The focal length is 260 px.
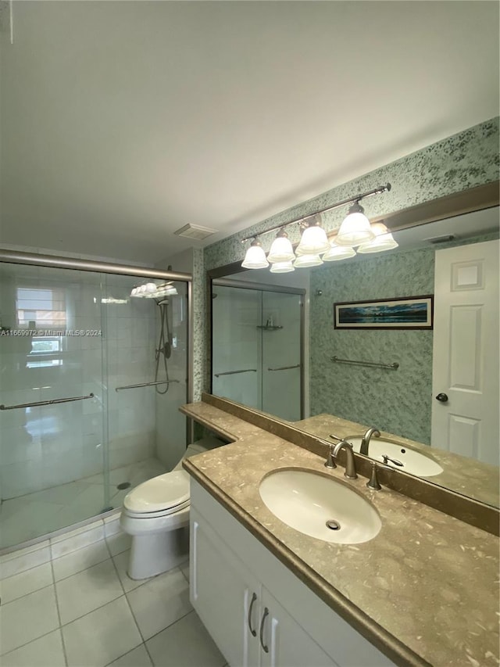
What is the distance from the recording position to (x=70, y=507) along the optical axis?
213 cm

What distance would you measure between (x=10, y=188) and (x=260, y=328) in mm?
1634

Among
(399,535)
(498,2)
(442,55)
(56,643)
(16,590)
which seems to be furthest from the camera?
(16,590)

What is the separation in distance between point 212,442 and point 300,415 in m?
0.96

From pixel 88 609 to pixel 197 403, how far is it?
4.38 feet

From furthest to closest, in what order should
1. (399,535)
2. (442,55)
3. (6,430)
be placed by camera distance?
(6,430), (399,535), (442,55)

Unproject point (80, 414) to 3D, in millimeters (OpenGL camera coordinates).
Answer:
(-1627, -781, -2488)

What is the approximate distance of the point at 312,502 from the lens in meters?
1.14

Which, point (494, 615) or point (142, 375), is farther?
point (142, 375)

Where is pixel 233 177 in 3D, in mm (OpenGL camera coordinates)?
(-81, 755, -1251)

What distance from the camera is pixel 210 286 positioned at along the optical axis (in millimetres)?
2297

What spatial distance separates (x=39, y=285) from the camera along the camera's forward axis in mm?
2213

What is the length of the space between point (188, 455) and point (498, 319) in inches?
82.7

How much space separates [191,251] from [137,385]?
148 cm

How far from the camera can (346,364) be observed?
133 centimetres

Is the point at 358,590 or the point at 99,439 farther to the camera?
the point at 99,439

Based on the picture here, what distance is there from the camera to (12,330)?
205 cm

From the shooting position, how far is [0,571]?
159 centimetres

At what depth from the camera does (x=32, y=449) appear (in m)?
2.30

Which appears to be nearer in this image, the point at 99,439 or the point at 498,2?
the point at 498,2

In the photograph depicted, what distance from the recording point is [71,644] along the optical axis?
1.23 meters

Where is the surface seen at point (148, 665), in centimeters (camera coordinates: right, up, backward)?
(-45, -148, -115)

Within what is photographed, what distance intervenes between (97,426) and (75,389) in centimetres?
42
